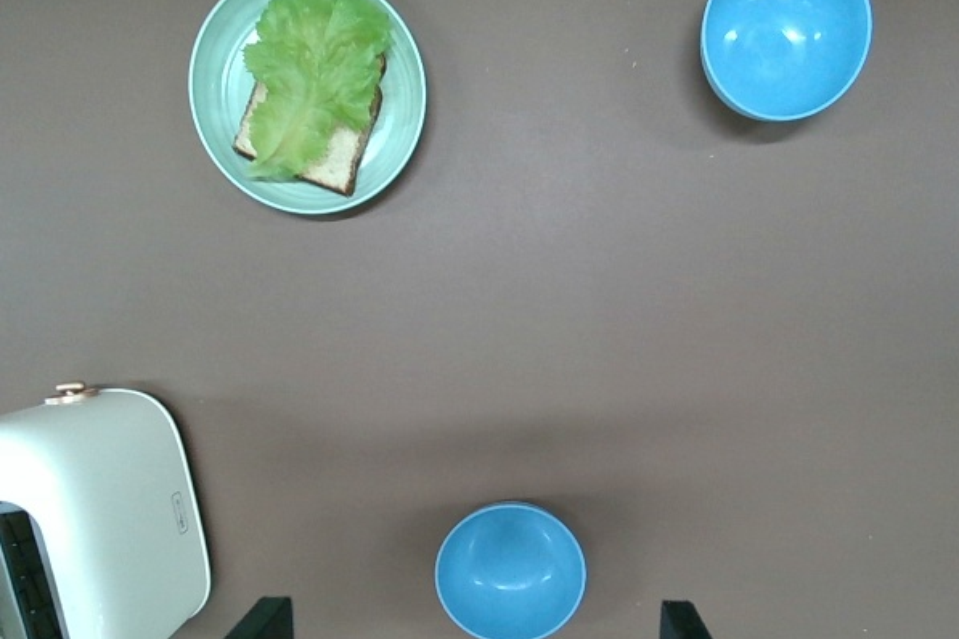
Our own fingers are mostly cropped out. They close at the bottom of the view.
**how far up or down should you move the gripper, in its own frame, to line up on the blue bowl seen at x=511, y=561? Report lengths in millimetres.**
down 149 mm

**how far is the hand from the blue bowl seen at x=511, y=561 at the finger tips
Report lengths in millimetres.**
approximately 445 mm

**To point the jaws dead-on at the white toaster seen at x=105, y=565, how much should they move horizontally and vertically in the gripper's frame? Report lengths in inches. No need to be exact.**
left 12 in / down 4 in

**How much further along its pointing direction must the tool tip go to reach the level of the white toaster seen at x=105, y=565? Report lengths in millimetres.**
approximately 280 mm

